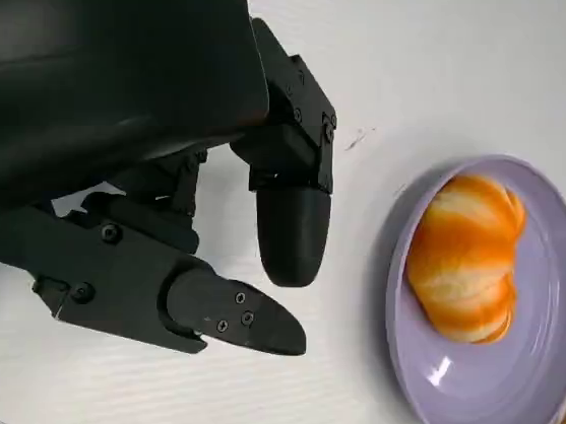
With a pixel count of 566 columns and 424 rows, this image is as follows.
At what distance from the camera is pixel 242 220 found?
0.210m

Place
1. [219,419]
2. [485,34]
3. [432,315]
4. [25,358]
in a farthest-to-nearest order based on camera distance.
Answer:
[485,34] > [432,315] > [219,419] > [25,358]

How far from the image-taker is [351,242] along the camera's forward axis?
0.786ft

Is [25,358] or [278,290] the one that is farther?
[278,290]

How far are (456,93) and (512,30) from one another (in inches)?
3.37

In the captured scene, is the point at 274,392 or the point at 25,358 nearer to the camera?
the point at 25,358

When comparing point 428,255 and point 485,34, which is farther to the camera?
point 485,34

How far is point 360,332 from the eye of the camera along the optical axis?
240 millimetres

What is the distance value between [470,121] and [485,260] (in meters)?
0.117

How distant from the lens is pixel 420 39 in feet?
0.889

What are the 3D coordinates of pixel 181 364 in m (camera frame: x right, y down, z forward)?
(-0.049, 0.074, 0.189)

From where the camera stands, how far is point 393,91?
0.848ft

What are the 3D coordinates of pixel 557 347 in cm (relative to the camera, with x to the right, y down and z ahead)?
(20.9, 10.4, 30.2)

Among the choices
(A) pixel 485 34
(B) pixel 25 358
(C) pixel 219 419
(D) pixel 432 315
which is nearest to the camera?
(B) pixel 25 358

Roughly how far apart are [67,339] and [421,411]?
193 millimetres

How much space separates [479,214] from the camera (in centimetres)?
22.7

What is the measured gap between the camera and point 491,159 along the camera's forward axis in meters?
0.265

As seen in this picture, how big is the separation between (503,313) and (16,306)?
0.822 ft

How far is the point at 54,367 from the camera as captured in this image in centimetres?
16.4

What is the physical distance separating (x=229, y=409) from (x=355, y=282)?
10.0 centimetres

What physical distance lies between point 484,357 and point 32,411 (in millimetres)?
277

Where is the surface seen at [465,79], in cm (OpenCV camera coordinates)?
(13.0, -9.5, 28.9)

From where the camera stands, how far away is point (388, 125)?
25.6cm
